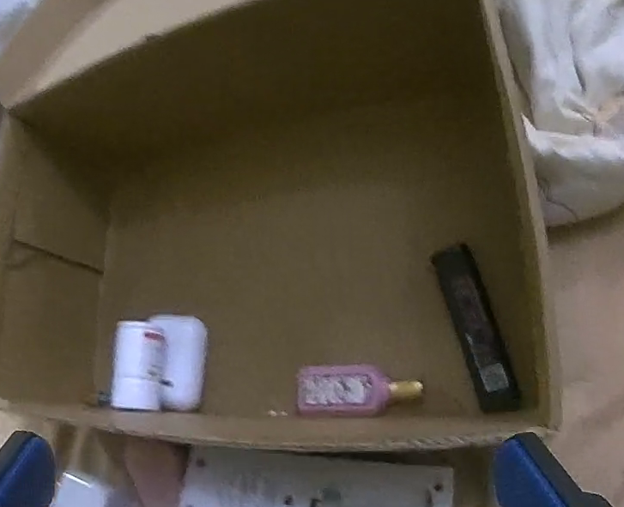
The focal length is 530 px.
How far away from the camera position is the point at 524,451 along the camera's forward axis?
9.6 cm

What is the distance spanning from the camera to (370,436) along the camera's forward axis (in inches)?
6.67

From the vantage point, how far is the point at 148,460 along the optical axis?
25.9cm

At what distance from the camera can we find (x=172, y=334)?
0.291 meters

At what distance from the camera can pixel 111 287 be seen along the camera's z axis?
13.53 inches

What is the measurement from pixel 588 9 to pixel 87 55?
0.308m

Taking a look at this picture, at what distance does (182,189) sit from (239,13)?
14.6 centimetres

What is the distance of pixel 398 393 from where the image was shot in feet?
0.788

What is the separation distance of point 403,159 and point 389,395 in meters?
0.126

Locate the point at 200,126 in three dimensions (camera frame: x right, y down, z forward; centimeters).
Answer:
(-6.9, -8.0, 32.1)

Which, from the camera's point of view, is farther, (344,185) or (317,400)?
(344,185)

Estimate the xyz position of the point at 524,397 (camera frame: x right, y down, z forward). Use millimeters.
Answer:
(96, 63, 218)

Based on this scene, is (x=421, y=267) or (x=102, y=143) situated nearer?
(x=421, y=267)

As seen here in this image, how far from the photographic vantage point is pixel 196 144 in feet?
1.128

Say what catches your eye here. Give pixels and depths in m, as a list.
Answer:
- pink bottle [343,390]: 0.246 m
- flat white carton [318,504]: 0.208 m
- open cardboard box [536,243]: 0.147 m
- black remote [476,328]: 0.235 m

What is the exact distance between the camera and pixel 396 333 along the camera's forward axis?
0.256m

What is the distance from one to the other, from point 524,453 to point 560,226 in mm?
187

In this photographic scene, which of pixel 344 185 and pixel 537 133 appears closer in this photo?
pixel 537 133
